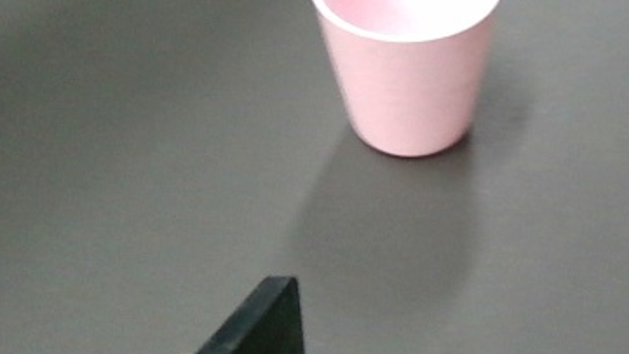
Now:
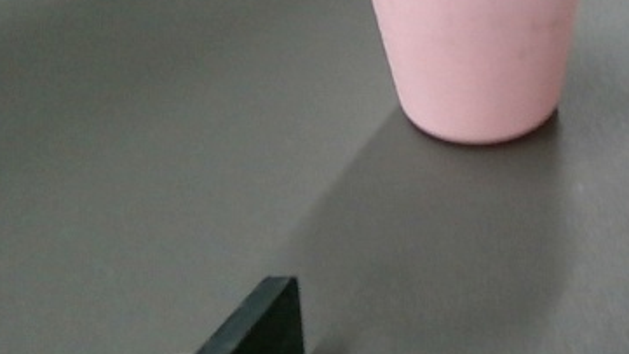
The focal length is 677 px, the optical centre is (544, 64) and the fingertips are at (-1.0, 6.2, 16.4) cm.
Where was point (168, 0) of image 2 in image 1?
[140, 10]
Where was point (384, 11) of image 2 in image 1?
[344, 79]
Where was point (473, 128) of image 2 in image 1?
[408, 148]
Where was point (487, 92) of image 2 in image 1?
[418, 128]
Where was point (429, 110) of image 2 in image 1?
[376, 137]
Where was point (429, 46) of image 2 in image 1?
[377, 104]
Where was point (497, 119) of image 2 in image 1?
[426, 142]
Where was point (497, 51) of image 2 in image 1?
[426, 107]
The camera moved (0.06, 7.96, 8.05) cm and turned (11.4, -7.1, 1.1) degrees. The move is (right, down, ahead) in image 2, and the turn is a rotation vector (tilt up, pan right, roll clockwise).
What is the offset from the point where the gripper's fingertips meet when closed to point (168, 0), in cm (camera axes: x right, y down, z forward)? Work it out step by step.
Match in image 1: (140, 10)
Lens distortion: small
With the camera's turn undone = (140, 10) rotated by (-11.4, 7.1, -1.1) degrees = (245, 151)
Shift in y = 151 − 0 = 151 px
Pixels from centre = 151 − 64 = 87 px
Depth = (focal length × move down − pixels from centre × move ahead) / shift = (677 × 7.96 − 87 × 8.05) / 151 = (5388.92 − 700.35) / 151 = 4688.57 / 151 = 31.1 cm
Right of the camera = (x − centre x) × depth / focal length = (168 − 544) × 31.1 / 677 = -17.3 cm
Down from the camera = (y − centre y) × depth / focal length = (0 − 64) × 31.1 / 677 = -2.9 cm
From the fingertips = (right, down, depth) − fingertips = (-17.3, -2.9, 31.1) − (-1.0, 6.2, 16.4) = (-16.3, -9.1, 14.7) cm
Between the fingers? no
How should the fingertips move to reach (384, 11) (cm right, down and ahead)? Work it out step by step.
Match in image 1: (344, 79)
Lens distortion: small
With the camera's turn undone = (344, 79) rotated by (-11.4, 7.1, -1.1) degrees = (431, 217)
Shift in y = 217 − 11 = 206 px
Pixels from centre = 217 − 64 = 153 px
Depth = (focal length × move down − pixels from centre × move ahead) / shift = (677 × 7.96 − 153 × 8.05) / 206 = (5388.92 − 1231.65) / 206 = 4157.27 / 206 = 20.2 cm
Right of the camera = (x − centre x) × depth / focal length = (384 − 544) × 20.2 / 677 = -4.8 cm
Down from the camera = (y − centre y) × depth / focal length = (11 − 64) × 20.2 / 677 = -1.6 cm
From the fingertips = (right, down, depth) − fingertips = (-4.8, -1.6, 20.2) − (-1.0, 6.2, 16.4) = (-3.8, -7.8, 3.8) cm
Between the fingers? no
